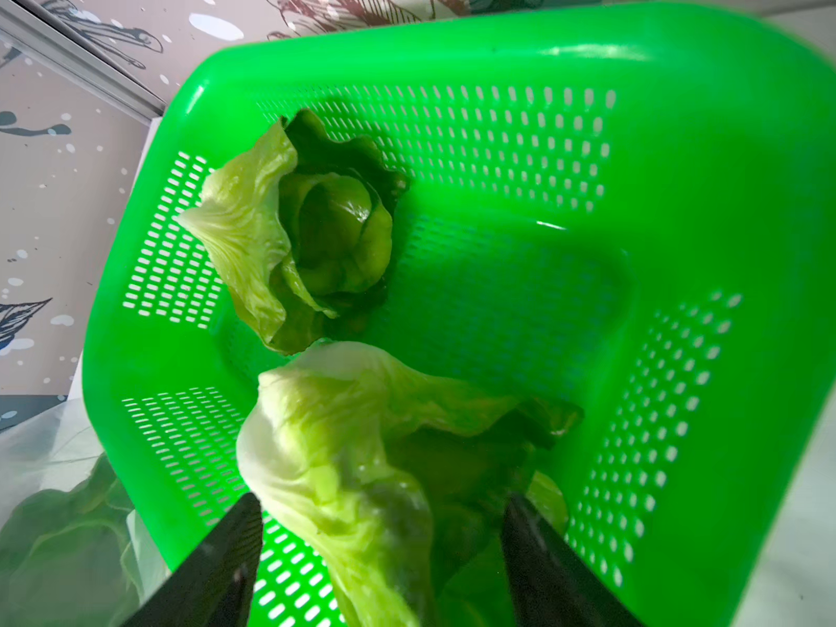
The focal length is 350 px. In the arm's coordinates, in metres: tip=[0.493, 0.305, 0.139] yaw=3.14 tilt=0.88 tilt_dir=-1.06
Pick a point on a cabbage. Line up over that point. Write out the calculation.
Cabbage: pixel (288, 220)
Going straight down, the gripper lands at: (386, 508)
Error right in the picture ≈ -0.069 m
Error up in the picture ≈ 0.112 m
Picture right, in the arm's axes = (cos(yaw), sin(yaw)) = (cos(3.14), sin(3.14)) = (-1.000, 0.002)
Picture up, in the arm's axes = (-sin(yaw), cos(yaw)) = (-0.002, -1.000)
Move = error right * picture right + error up * picture up = -0.069 * (-1.000, 0.002) + 0.112 * (-0.002, -1.000) = (0.069, -0.112) m
New position = tip + move = (0.493, 0.305) + (0.069, -0.112) = (0.562, 0.193) m
Length of the move = sqrt(0.069^2 + (-0.112)^2) = 0.132 m
Already lined up (within 0.02 m)? 0.132 >= 0.02, so no
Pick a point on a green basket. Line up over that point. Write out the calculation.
Green basket: pixel (636, 242)
Going straight down, the gripper lands at: (386, 508)
Error right in the picture ≈ 0.079 m
Error up in the picture ≈ 0.096 m
Picture right, in the arm's axes = (cos(yaw), sin(yaw)) = (cos(3.14), sin(3.14)) = (-1.000, 0.002)
Picture up, in the arm's axes = (-sin(yaw), cos(yaw)) = (-0.002, -1.000)
Move = error right * picture right + error up * picture up = 0.079 * (-1.000, 0.002) + 0.096 * (-0.002, -1.000) = (-0.079, -0.096) m
New position = tip + move = (0.493, 0.305) + (-0.079, -0.096) = (0.414, 0.209) m
Length of the move = sqrt((-0.079)^2 + (-0.096)^2) = 0.124 m
Already lined up (within 0.02 m)? 0.124 >= 0.02, so no
